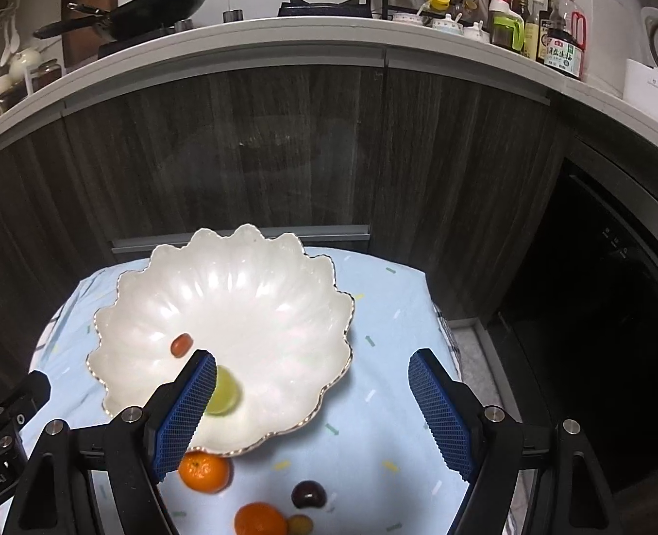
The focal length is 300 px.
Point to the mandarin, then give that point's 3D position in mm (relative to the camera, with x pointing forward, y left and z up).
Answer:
[203, 472], at (193, 103, -173)

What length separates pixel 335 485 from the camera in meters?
0.22

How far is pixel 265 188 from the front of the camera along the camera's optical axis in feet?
1.71

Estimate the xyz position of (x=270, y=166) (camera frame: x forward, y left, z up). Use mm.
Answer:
(495, 101, 176)

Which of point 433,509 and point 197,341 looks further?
point 197,341

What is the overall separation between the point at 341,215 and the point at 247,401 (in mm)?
399

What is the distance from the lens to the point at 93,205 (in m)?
0.48

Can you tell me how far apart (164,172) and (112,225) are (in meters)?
0.20

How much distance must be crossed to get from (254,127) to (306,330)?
0.33m

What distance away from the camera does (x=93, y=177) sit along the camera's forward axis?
44.2cm

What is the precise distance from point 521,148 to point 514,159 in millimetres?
30

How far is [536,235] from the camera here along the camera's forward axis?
22.84 inches

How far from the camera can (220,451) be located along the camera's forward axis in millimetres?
182

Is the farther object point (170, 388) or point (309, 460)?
point (309, 460)

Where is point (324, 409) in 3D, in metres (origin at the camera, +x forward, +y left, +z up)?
(0.275, 0.003, -0.141)

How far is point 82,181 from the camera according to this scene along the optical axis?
44.2 centimetres

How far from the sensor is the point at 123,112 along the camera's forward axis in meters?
0.38

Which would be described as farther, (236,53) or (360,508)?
(236,53)
